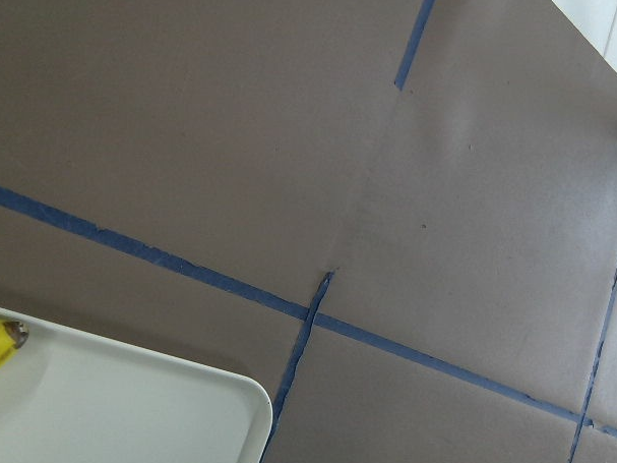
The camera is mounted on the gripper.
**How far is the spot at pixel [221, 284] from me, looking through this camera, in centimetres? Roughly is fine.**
Approximately 33 centimetres.

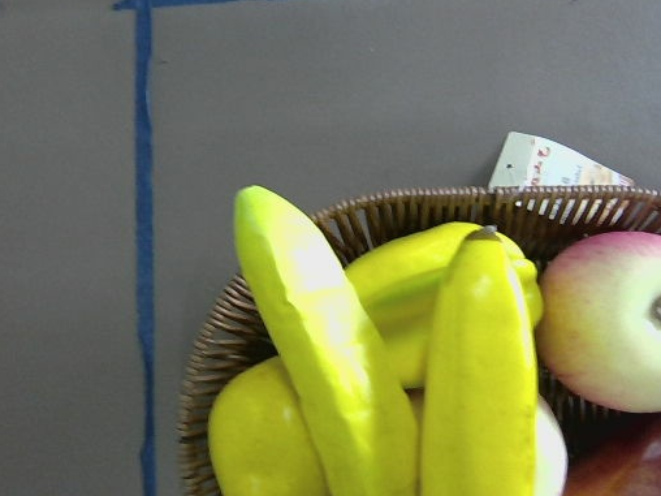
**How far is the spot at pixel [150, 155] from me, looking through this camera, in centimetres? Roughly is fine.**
Approximately 30 centimetres.

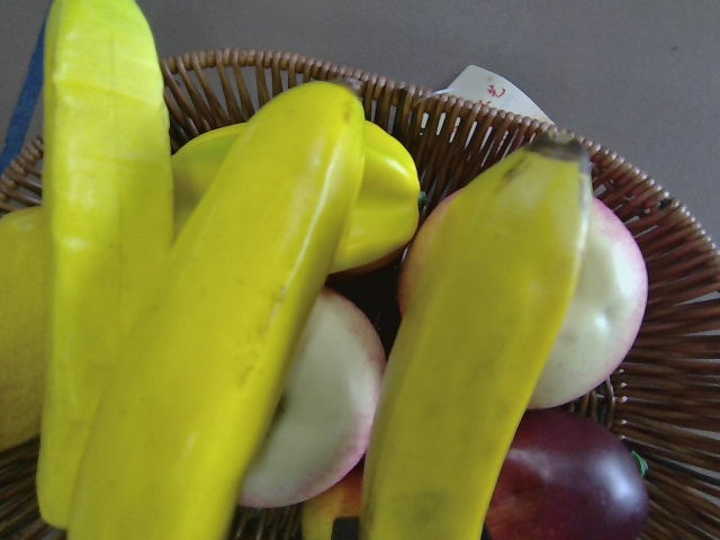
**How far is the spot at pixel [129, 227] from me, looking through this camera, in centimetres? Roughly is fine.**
Approximately 15 centimetres.

